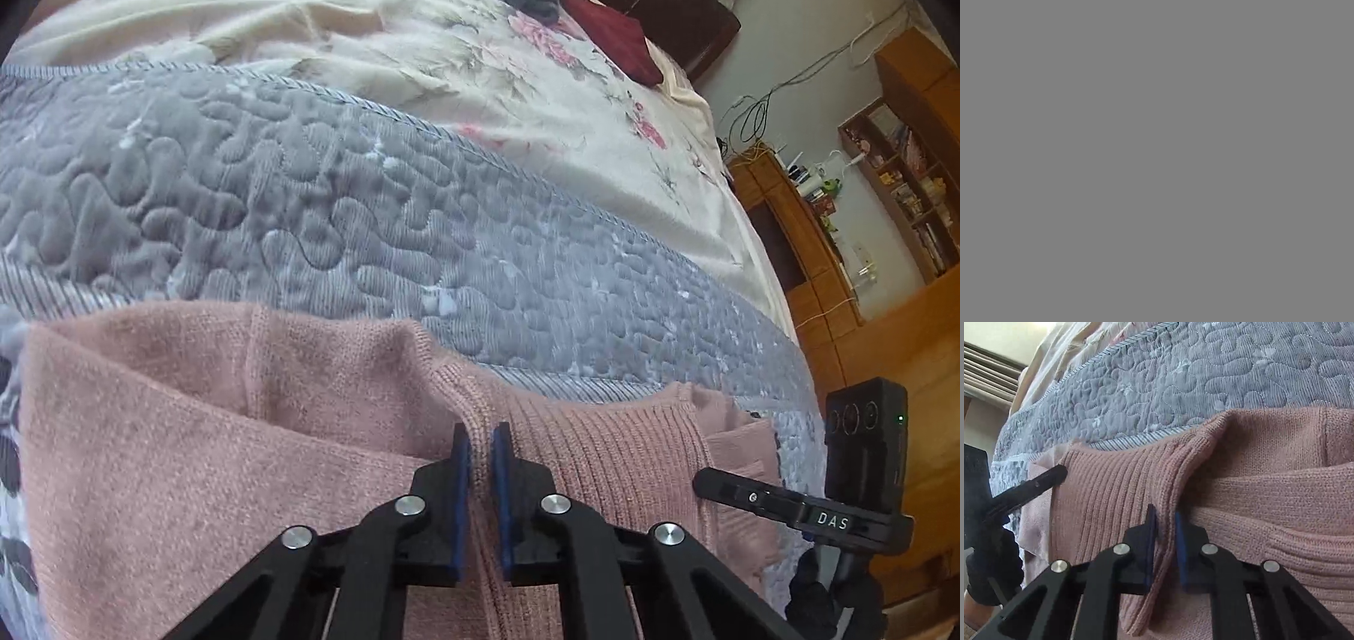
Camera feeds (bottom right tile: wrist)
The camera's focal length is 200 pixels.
the surface at (1280,438) z-depth	4.1 inches
the surface at (1168,630) camera range	4.8 inches
range the surface at (1080,569) to the surface at (1152,356)	9.4 inches
measured distance the surface at (1280,438) to the surface at (1322,456)	1.2 inches
foreground pick, the surface at (1317,482) vs the surface at (1238,498)	the surface at (1317,482)
